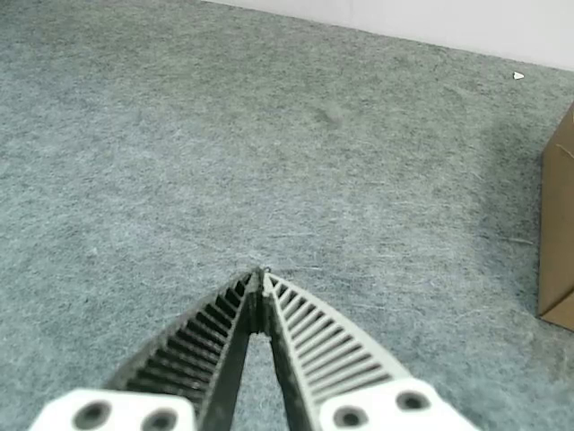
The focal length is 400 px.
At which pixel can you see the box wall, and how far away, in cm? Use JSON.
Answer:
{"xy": [561, 225], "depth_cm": 22.0}

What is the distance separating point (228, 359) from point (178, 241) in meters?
0.155

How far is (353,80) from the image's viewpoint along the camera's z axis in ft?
1.178

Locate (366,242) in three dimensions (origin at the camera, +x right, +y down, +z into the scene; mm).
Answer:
(48, 16, 242)

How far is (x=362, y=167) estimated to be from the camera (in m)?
0.286

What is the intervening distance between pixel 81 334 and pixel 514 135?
0.323m

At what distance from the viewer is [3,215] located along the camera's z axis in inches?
9.81

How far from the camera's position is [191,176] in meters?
0.276

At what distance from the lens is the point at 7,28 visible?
407mm

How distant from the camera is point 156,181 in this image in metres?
0.272

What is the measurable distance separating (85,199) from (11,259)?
0.175 feet

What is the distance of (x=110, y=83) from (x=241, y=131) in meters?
0.130

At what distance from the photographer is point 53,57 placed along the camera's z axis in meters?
0.371

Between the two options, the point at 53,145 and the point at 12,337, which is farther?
the point at 53,145

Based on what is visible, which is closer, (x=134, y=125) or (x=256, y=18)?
(x=134, y=125)

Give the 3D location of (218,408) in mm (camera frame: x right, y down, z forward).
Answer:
(-14, 40, 86)

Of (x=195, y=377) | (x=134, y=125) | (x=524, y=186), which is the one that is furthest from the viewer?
(x=134, y=125)

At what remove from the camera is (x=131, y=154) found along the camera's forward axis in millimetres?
288
